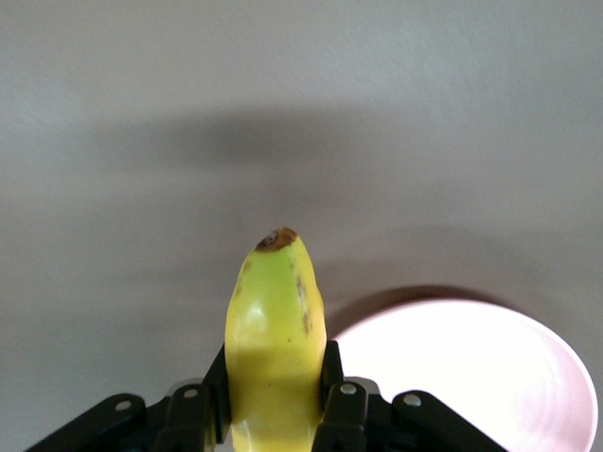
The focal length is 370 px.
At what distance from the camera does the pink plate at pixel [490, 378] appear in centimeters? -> 25.9
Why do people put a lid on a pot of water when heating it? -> A lid traps heat and steam, so the water boils sooner.
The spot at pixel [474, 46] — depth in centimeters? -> 19.8
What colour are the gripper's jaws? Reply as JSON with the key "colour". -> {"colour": "black"}
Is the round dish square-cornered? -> No, its edge is curved.
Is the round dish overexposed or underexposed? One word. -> Overexposed
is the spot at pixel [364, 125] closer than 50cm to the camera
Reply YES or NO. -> YES
